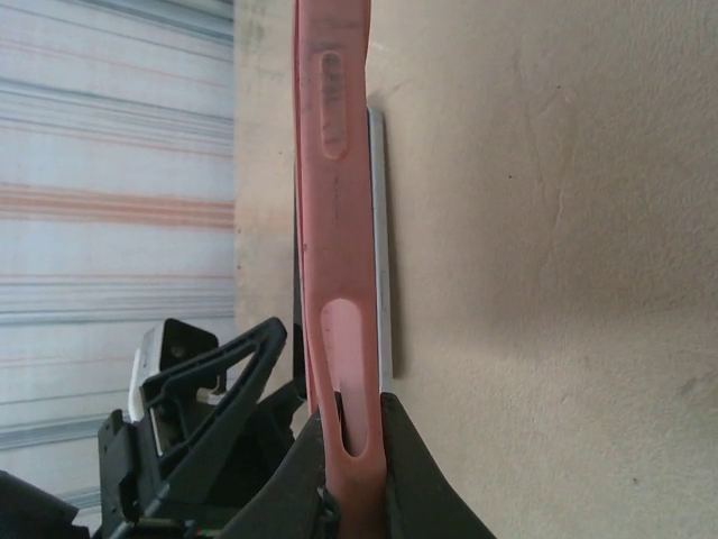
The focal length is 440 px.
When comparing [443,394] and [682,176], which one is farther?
[443,394]

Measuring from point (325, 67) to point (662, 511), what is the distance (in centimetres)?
13.0

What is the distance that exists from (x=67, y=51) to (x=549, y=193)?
1.697 feet

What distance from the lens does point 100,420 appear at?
0.450 metres

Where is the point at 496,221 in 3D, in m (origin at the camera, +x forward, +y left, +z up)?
(0.156, -0.049, 0.016)

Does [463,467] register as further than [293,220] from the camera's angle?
No

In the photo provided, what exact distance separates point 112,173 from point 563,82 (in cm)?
46.7

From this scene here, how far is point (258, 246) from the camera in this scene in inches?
15.50

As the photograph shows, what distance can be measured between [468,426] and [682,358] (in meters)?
0.081

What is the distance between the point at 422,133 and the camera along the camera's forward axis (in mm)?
193

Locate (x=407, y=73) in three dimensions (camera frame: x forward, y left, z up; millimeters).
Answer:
(204, -24, 89)

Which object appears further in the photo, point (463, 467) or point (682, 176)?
point (463, 467)

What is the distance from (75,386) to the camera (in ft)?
1.447

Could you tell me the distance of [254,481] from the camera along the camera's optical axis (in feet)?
0.672

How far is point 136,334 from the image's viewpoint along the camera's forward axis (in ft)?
1.546

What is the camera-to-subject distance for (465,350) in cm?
16.8

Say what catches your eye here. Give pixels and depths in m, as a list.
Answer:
- pink case [331,168]: 0.070 m

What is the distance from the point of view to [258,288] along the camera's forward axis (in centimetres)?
39.2
